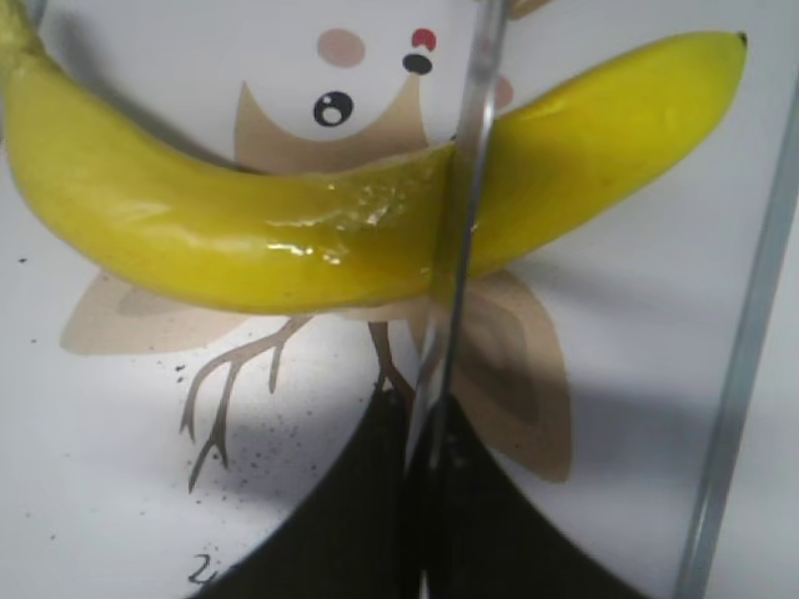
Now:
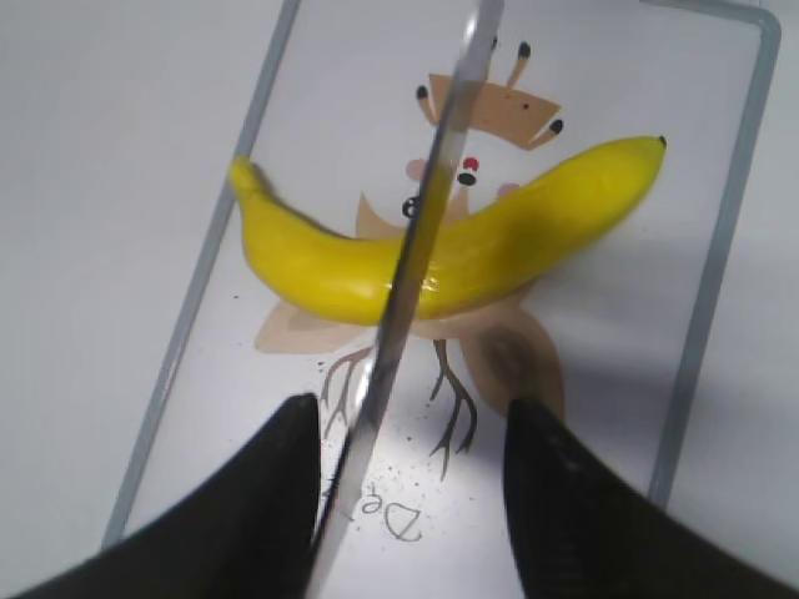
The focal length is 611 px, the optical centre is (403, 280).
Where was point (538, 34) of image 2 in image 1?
out of view
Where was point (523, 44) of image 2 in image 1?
out of view
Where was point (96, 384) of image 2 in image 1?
out of view
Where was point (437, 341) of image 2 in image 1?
[374, 324]
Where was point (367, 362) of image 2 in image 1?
[262, 362]
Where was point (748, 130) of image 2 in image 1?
out of view
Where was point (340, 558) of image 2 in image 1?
out of view
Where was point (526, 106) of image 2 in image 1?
out of view
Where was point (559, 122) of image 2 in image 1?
out of view
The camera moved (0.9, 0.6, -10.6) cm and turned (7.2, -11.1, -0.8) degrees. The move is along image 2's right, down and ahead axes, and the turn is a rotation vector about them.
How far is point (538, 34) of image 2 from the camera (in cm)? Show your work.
Same point in image 1: out of view, so can't triangulate
Estimated depth ≈ 28.0 cm
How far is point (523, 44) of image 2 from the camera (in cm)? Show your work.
Same point in image 1: out of view, so can't triangulate
Estimated depth ≈ 28.0 cm
